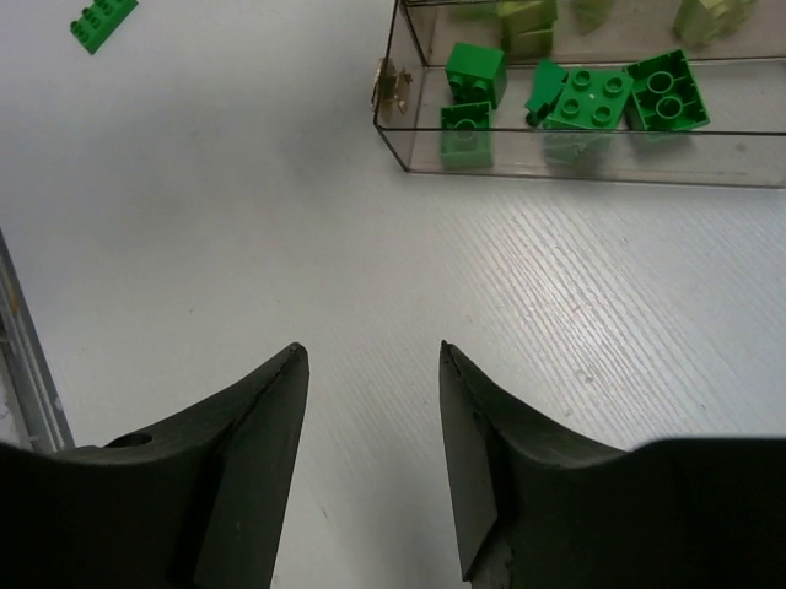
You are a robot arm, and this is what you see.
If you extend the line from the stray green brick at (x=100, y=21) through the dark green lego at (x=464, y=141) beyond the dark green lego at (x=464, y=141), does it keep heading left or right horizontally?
Right

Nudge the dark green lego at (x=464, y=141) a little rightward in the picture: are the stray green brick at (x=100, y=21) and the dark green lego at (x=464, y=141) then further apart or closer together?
Further apart

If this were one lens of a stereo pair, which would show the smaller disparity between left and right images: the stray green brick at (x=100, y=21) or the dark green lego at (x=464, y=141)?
The stray green brick

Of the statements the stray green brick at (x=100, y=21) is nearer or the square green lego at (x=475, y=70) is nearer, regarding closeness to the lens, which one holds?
The square green lego is nearer

